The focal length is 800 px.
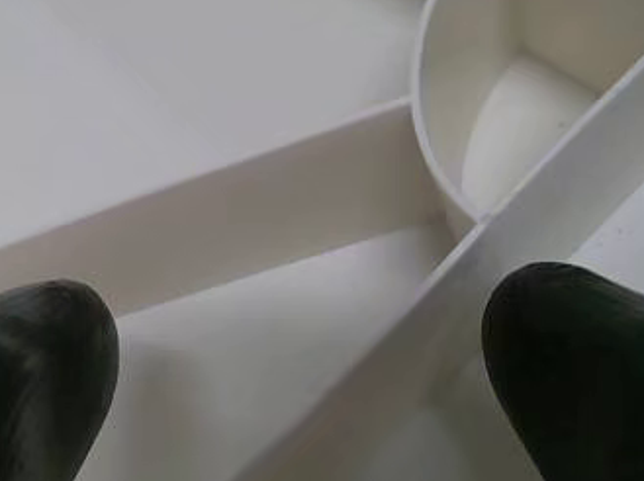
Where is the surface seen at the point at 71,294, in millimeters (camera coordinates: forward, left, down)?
(95, 31, 7)

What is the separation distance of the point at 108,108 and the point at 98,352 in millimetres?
77

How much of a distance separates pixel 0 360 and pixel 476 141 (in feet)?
0.272

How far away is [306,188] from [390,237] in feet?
0.054

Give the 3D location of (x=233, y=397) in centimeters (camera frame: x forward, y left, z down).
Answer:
(12.3, 1.4, 2.5)

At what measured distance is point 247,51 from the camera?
0.498ft

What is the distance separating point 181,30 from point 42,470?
0.354 feet

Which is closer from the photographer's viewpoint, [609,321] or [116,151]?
[609,321]

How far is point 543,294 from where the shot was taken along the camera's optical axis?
9.1 centimetres

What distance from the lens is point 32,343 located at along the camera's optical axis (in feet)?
0.247

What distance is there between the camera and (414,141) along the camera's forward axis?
0.380 feet

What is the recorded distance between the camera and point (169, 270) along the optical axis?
127 millimetres

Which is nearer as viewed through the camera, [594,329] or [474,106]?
[594,329]

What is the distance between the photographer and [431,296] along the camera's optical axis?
0.103 m

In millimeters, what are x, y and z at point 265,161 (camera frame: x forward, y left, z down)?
(111, 8, -11)

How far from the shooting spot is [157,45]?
0.159m

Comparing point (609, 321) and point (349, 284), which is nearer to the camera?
point (609, 321)

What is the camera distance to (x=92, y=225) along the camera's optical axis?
0.121 m

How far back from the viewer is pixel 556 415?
8.6 centimetres

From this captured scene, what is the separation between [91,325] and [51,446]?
20 mm

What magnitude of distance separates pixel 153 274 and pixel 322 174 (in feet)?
0.109
